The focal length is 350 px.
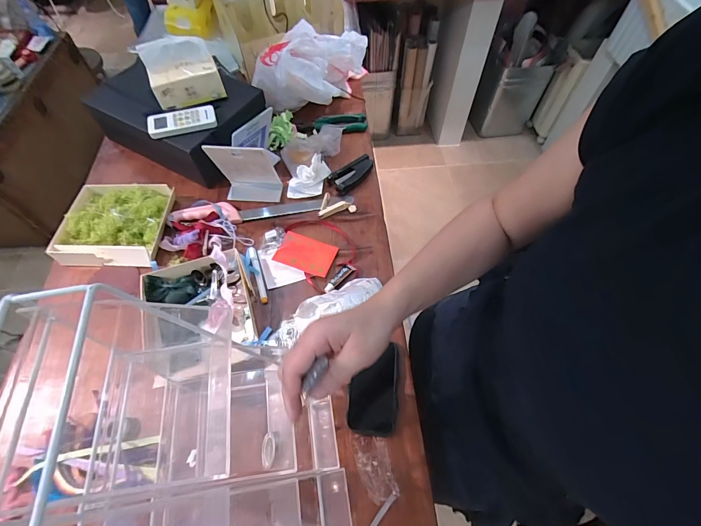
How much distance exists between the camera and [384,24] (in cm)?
149.3

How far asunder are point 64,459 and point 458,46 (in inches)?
80.98

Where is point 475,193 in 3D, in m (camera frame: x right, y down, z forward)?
(0.697, -0.385, 1.943)

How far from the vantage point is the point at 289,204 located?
778mm

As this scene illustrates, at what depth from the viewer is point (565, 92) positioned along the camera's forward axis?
5.728ft

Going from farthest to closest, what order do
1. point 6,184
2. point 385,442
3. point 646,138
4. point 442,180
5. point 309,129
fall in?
point 442,180 > point 6,184 > point 309,129 > point 385,442 > point 646,138

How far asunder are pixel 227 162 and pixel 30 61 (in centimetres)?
174.5

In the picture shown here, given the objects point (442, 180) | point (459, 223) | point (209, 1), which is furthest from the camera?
point (442, 180)

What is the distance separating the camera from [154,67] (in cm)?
74.9

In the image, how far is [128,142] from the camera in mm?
857

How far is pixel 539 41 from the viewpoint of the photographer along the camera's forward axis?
1.698 m

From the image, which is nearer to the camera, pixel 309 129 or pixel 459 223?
pixel 459 223

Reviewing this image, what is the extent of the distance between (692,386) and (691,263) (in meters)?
0.068

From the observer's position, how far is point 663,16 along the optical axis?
1.170m

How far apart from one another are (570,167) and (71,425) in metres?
0.754

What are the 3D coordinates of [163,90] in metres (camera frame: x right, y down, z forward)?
(-0.396, -0.365, 0.737)

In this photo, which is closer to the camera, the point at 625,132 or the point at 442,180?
the point at 625,132

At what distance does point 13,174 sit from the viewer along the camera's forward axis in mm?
1441

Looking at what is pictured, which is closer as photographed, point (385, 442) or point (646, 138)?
point (646, 138)

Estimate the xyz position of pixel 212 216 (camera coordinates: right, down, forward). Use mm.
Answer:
(-293, -100, 740)

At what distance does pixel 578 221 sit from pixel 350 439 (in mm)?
446

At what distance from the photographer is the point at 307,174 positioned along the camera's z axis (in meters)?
0.779

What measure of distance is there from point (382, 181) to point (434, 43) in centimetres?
69.9
